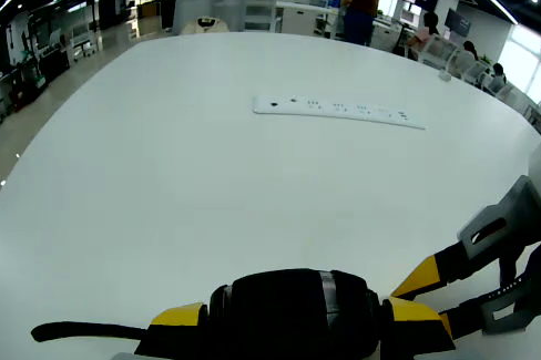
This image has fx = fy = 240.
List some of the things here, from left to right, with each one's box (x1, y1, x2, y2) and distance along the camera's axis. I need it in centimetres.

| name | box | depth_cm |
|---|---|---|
| white chair | [181, 17, 228, 34] | 99.8 |
| white power strip | [254, 95, 426, 130] | 32.3 |
| computer monitor | [400, 10, 419, 27] | 249.3 |
| white chair | [418, 35, 458, 70] | 215.1 |
| computer monitor | [445, 9, 471, 37] | 244.1 |
| white chair | [461, 61, 489, 85] | 252.9 |

